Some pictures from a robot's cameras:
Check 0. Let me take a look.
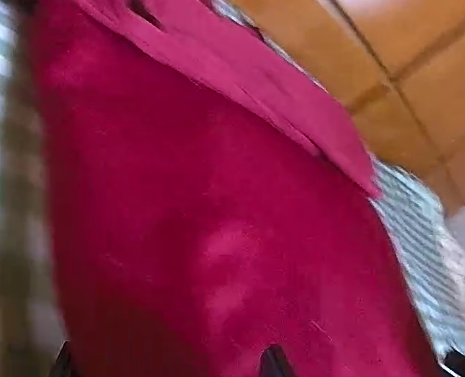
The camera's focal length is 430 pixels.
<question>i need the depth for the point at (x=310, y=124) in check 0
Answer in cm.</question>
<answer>42 centimeters</answer>
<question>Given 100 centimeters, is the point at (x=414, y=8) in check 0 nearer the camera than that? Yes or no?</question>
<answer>yes</answer>
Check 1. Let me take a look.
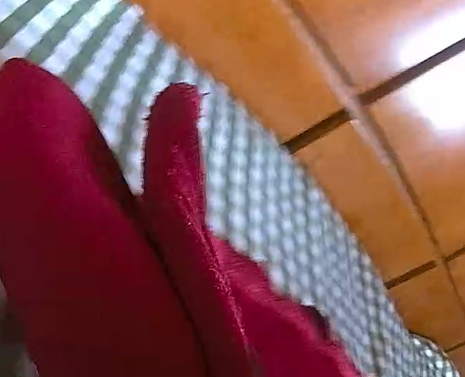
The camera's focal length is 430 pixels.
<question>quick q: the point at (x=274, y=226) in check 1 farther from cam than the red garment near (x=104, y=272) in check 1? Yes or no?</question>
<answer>yes</answer>
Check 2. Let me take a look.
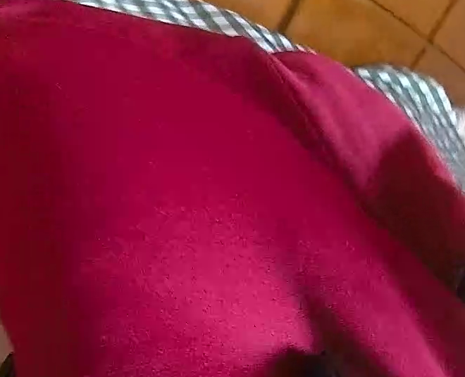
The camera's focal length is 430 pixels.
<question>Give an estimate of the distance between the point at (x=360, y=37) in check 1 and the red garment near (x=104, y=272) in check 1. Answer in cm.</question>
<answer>51 centimeters</answer>
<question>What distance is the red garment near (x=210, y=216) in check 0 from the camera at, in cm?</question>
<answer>18 centimeters</answer>
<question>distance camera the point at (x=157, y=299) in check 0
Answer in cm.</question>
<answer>13 centimeters</answer>
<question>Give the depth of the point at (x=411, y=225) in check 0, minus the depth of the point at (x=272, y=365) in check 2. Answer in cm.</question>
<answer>76 centimeters</answer>
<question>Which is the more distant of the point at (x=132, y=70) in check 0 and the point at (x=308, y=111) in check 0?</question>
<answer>the point at (x=308, y=111) in check 0</answer>
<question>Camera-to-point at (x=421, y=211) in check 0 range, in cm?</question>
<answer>101 centimeters</answer>
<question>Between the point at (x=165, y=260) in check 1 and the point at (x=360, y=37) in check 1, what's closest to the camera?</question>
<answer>the point at (x=165, y=260) in check 1</answer>
